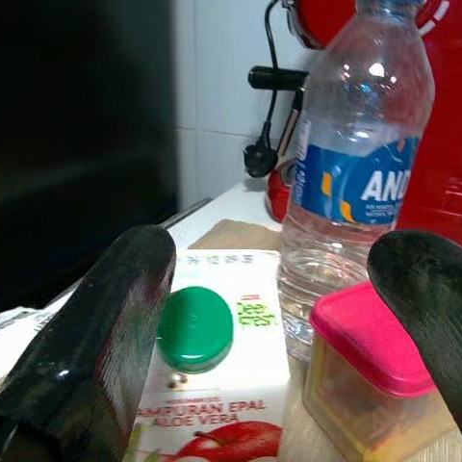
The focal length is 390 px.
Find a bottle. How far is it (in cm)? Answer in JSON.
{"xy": [357, 165], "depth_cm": 17.5}
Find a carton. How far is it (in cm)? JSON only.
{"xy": [195, 328], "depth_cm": 12.8}
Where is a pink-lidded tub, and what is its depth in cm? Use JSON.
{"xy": [359, 386], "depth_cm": 16.5}
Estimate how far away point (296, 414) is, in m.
0.20
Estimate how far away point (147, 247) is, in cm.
8.5
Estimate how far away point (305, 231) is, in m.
0.20
